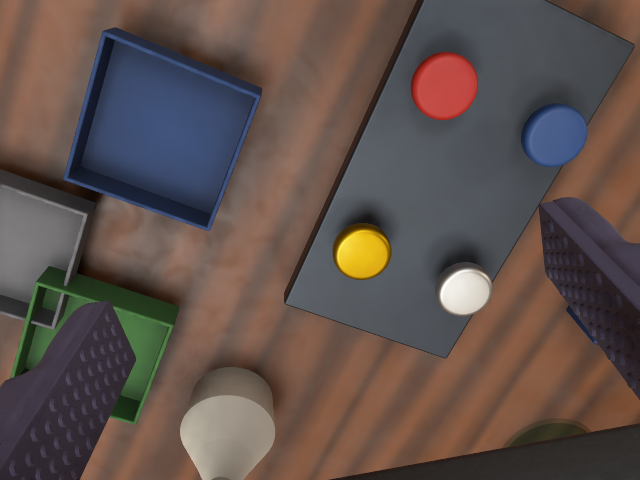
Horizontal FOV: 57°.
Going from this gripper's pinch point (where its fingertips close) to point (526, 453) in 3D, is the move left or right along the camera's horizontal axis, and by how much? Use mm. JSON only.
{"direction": "right", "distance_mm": 20}

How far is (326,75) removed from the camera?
1.310 ft

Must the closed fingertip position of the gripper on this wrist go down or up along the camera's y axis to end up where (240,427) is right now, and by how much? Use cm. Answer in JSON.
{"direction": "down", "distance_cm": 13.0}

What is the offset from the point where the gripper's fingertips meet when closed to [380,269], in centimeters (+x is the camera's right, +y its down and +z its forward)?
(4.0, 0.8, 24.7)

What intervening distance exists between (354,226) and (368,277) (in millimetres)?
38

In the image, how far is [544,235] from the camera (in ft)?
0.469

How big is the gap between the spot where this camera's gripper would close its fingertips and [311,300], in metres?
0.288

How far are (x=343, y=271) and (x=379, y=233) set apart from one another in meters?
0.036

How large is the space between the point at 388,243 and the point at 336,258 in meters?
0.036

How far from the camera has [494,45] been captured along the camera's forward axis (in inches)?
14.56

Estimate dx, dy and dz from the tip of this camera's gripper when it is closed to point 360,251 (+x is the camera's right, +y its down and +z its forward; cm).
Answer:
(2.6, -0.4, 24.0)

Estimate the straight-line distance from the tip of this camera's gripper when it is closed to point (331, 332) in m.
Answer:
0.338

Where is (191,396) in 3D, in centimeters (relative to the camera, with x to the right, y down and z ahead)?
(-10.6, 12.9, 48.2)

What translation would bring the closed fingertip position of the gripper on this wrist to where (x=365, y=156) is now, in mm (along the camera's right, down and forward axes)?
(29, -68, 243)

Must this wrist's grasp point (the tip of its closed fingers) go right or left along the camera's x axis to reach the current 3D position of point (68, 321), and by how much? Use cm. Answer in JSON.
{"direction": "left", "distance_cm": 6.4}

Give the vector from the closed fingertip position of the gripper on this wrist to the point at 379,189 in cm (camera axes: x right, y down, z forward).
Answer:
(4.0, -4.7, 25.3)

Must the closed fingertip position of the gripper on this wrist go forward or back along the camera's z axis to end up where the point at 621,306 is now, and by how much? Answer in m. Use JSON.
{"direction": "back", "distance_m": 0.049}

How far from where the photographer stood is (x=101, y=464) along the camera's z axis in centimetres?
52.9

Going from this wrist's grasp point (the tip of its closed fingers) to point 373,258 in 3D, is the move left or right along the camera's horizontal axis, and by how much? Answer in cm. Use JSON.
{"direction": "right", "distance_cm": 3.5}

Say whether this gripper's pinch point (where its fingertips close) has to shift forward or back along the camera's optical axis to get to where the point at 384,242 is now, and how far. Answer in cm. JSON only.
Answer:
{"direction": "forward", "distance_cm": 23.9}
